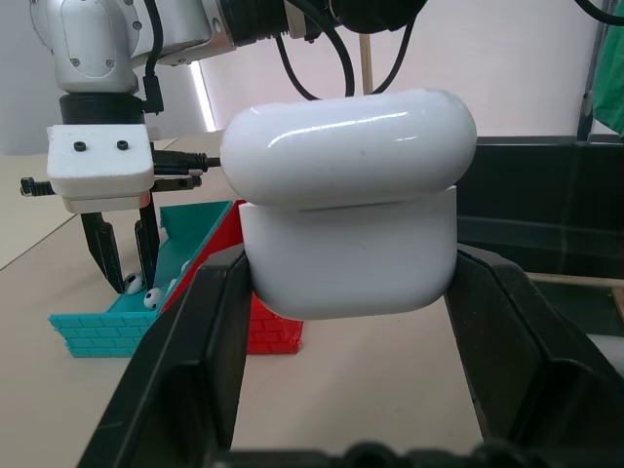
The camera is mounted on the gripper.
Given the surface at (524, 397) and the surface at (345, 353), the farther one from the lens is the surface at (345, 353).
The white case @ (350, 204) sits 8 centimetres from the camera.
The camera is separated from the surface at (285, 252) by 8 centimetres.
